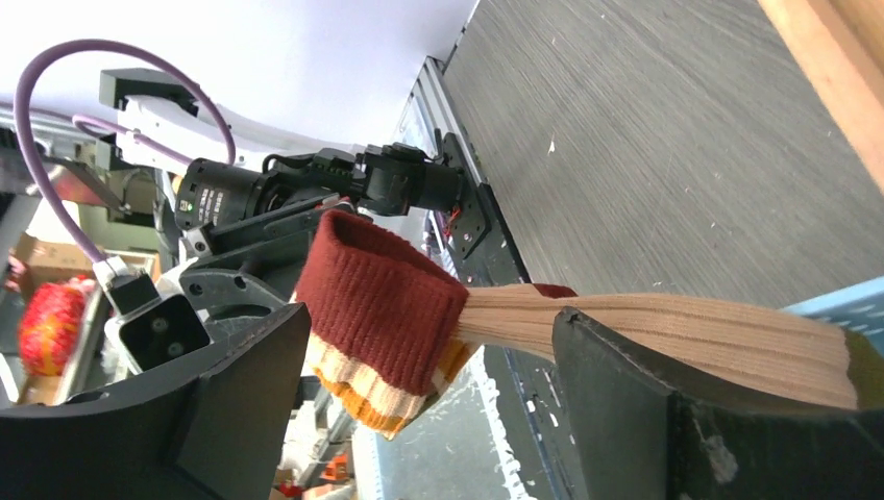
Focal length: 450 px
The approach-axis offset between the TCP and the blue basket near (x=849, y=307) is 1.2 centimeters.
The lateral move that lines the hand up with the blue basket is 16.2 centimeters right.
